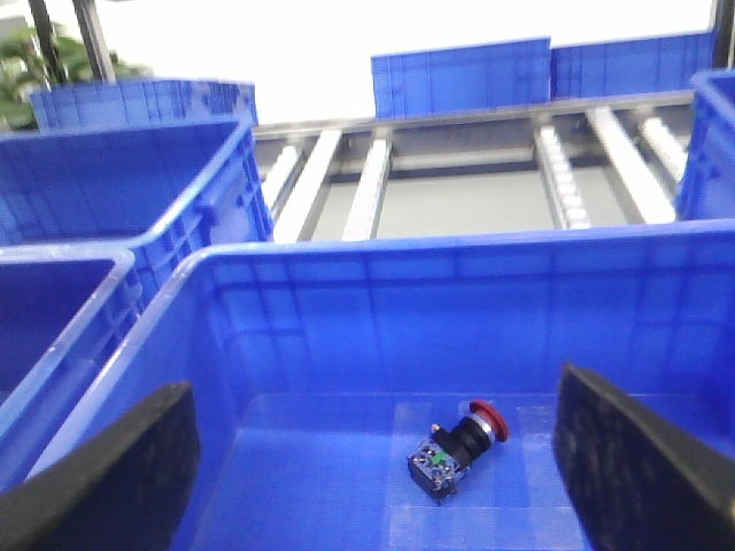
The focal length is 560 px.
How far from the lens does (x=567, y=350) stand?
18.30 inches

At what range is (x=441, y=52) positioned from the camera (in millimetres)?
1367

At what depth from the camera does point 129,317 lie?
0.457 meters

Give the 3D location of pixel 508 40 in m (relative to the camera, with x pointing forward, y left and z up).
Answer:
(1.339, -0.339, 0.521)

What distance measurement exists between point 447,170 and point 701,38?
101.6cm

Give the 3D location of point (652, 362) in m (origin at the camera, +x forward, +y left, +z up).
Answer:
(0.462, -0.234, -0.081)

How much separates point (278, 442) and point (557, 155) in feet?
2.298

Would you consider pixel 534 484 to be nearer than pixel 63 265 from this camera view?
Yes

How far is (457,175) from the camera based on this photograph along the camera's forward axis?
108.7 centimetres

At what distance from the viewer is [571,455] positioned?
4.27 inches

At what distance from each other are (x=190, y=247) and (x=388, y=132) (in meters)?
0.621

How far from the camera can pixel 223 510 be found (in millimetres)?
441

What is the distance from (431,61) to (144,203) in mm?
840

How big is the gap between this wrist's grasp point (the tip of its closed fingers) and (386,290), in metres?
0.336

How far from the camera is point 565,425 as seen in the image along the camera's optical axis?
0.111 metres

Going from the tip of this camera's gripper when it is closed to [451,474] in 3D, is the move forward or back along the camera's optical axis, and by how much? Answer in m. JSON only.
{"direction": "forward", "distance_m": 0.301}

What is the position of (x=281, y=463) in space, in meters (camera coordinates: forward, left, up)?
(0.471, 0.068, -0.166)

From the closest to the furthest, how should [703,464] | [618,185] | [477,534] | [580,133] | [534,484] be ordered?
[703,464] < [477,534] < [534,484] < [618,185] < [580,133]

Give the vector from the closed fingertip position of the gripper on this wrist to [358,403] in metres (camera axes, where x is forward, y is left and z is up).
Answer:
(0.396, 0.008, -0.096)

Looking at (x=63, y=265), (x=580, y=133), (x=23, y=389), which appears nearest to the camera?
(x=23, y=389)

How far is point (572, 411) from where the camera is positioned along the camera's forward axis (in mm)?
107

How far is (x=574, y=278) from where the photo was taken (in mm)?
426

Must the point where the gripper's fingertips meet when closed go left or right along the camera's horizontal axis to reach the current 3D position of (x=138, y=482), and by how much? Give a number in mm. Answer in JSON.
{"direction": "left", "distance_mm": 39}

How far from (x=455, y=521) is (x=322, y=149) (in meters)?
0.744

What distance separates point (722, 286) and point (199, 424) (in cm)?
40.5

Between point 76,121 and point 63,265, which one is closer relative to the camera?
point 63,265

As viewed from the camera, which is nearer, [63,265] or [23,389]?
[23,389]
